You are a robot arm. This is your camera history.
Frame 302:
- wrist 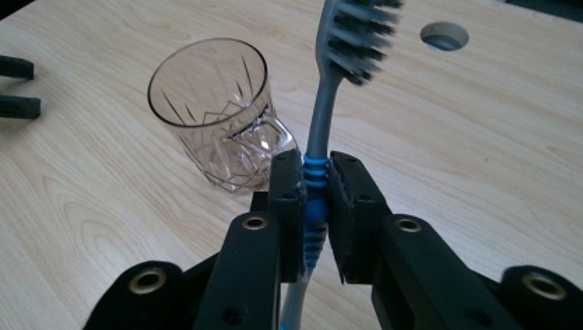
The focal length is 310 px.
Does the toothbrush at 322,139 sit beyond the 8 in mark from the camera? nope
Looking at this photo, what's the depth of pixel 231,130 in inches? approx. 7.1 in
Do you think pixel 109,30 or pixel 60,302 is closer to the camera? pixel 60,302
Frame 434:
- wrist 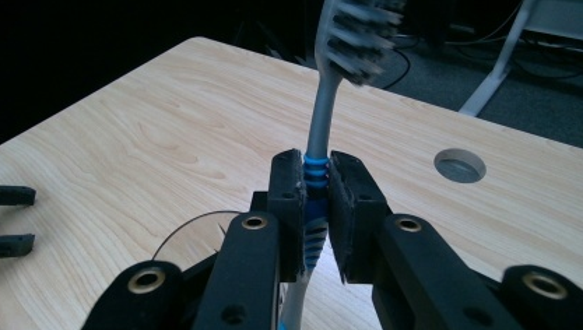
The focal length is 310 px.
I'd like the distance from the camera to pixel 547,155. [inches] approx. 12.5 in
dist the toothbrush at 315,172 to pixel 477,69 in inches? approx. 72.3 in
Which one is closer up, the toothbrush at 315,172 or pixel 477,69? the toothbrush at 315,172
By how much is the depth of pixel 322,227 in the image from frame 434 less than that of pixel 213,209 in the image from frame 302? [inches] 6.0 in
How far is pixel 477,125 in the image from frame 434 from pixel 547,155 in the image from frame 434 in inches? approx. 2.9 in
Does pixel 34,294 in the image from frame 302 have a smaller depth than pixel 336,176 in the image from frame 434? nope
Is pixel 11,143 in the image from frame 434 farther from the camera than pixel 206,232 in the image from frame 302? yep
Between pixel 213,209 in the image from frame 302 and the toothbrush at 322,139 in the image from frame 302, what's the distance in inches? approx. 7.2 in
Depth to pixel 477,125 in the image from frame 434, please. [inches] approx. 14.1 in
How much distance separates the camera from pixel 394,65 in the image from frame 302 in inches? approx. 12.5 in
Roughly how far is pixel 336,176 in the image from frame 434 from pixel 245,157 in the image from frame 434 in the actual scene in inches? approx. 11.2 in
